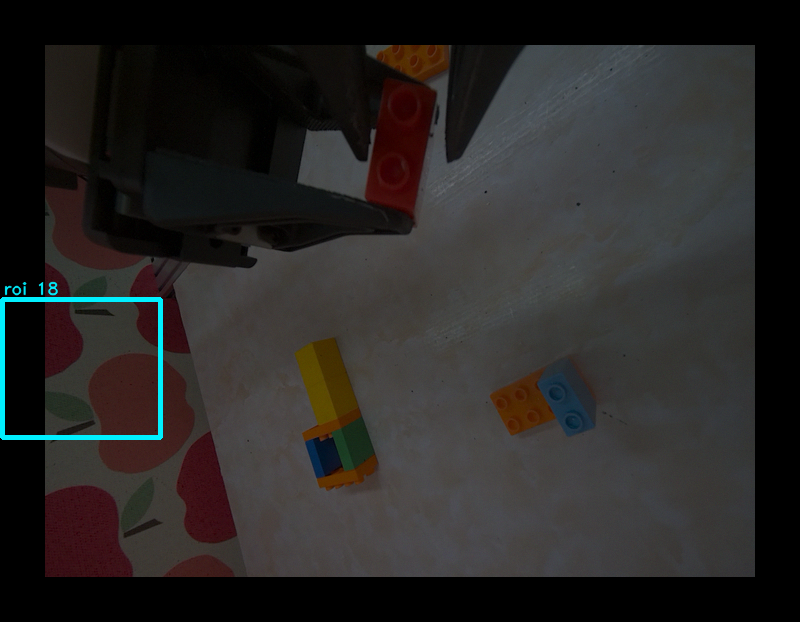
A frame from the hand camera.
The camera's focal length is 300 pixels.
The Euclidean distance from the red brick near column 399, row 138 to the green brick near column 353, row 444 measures 27.8 centimeters.
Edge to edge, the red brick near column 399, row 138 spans 1.5 centimeters.
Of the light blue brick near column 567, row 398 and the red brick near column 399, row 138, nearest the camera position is the red brick.
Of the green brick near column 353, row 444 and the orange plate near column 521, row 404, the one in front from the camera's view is the orange plate.
